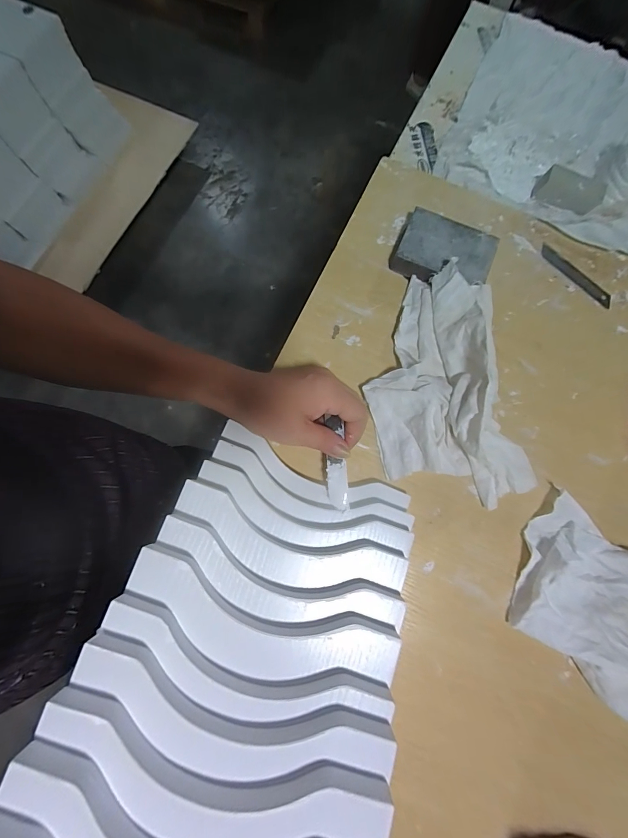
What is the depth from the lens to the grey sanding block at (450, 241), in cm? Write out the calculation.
Opposite edges: (398, 238), (489, 272)
Real size parallel to the image plane ≈ 10.7 cm
Size in the image = √((489 - 398)² + (272 - 238)²) = 97 px
Focal length ≈ 350 px
Depth = focal length · real size / size in the image = 350 · 10.7 / 97 = 38.6 cm
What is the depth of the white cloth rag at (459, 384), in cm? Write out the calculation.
Opposite edges: (437, 273), (494, 509)
Real size parallel to the image plane ≈ 23.5 cm
Size in the image = √((494 - 437)² + (509 - 273)²) = 243 px
Depth = focal length · real size / size in the image = 350 · 23.5 / 243 = 33.8 cm
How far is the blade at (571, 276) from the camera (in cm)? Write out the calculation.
Opposite edges: (541, 248), (610, 304)
Real size parallel to the image plane ≈ 10.1 cm
Size in the image = √((610 - 541)² + (304 - 248)²) = 89 px
Depth = focal length · real size / size in the image = 350 · 10.1 / 89 = 39.7 cm
